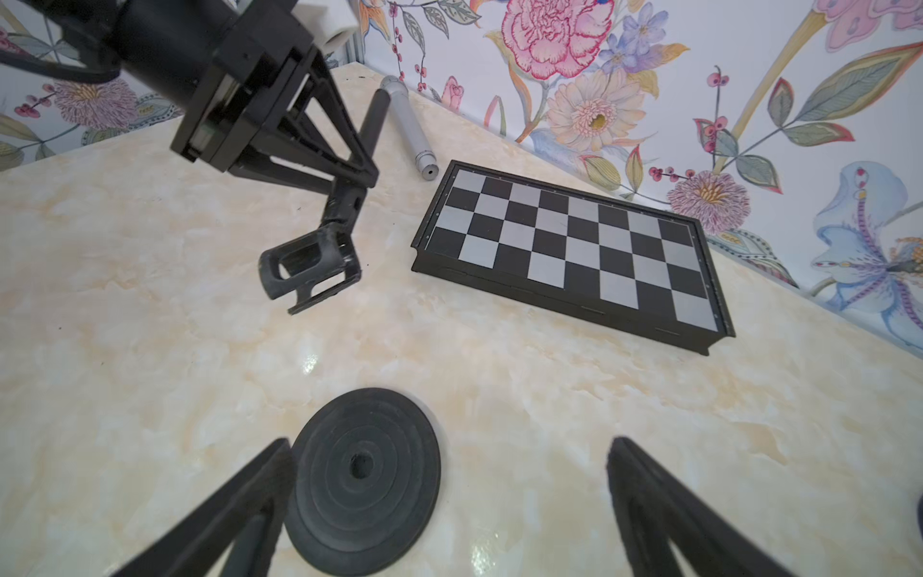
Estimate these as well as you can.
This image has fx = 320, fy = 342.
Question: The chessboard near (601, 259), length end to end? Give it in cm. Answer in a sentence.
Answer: In the real world, the longest dimension of the chessboard near (601, 259) is about 32 cm.

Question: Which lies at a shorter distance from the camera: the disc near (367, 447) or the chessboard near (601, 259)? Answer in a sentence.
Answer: In the depth comparison of the disc near (367, 447) and the chessboard near (601, 259), the closer one is the disc.

